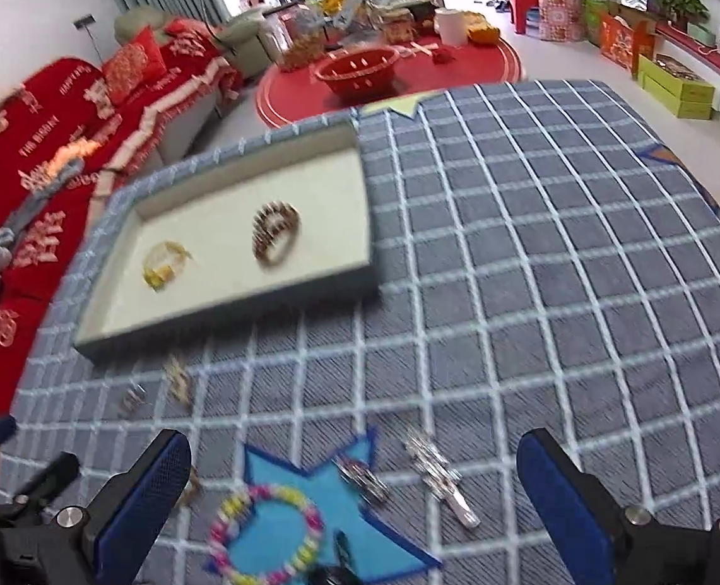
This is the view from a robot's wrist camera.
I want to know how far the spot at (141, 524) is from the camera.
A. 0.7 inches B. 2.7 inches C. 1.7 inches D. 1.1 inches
B. 2.7 inches
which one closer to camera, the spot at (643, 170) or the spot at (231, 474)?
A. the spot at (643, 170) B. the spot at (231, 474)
B. the spot at (231, 474)
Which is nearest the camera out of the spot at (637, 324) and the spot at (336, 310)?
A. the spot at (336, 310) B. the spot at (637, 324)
B. the spot at (637, 324)
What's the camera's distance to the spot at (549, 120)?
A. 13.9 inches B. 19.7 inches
A. 13.9 inches
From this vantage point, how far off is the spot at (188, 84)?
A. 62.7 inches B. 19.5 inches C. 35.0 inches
A. 62.7 inches
